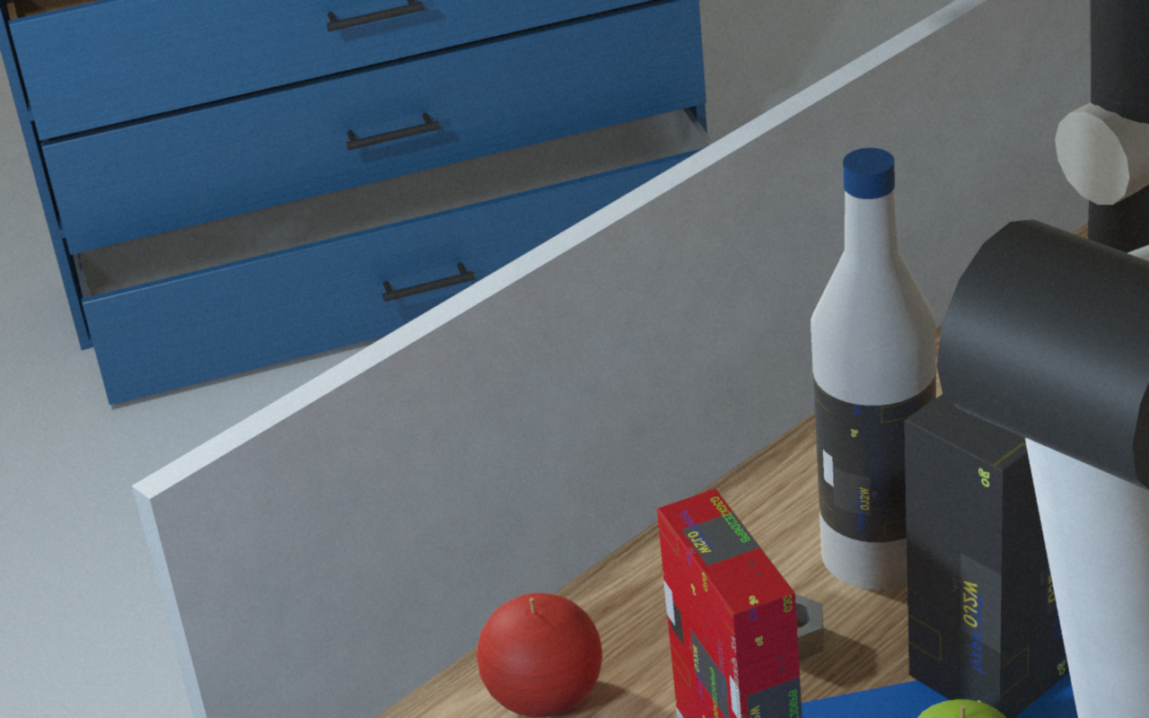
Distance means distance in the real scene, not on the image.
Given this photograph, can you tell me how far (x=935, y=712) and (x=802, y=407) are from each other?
629 mm

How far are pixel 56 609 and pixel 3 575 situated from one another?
9.8cm

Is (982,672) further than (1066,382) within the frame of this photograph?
Yes

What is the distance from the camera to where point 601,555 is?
1844mm

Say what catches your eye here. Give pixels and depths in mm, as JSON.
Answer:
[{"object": "bottle", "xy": [868, 382], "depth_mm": 1431}]

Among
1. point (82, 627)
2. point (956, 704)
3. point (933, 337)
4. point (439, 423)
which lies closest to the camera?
point (956, 704)

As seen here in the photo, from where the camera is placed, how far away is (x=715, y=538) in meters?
1.32

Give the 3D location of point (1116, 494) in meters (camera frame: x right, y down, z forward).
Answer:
(0.203, 0.051, 0.885)

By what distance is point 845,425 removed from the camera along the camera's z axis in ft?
4.78

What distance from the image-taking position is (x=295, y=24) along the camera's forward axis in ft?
9.18

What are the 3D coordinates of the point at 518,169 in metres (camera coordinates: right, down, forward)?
(-0.074, -0.250, 3.114)

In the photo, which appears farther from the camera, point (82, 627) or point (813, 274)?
point (82, 627)

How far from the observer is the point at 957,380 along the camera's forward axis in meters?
0.87

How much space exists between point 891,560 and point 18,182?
2181mm

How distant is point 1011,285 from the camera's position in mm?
855

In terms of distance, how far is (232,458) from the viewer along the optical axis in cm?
153.0

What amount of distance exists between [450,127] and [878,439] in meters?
1.57

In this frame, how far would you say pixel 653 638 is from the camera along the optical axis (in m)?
1.51
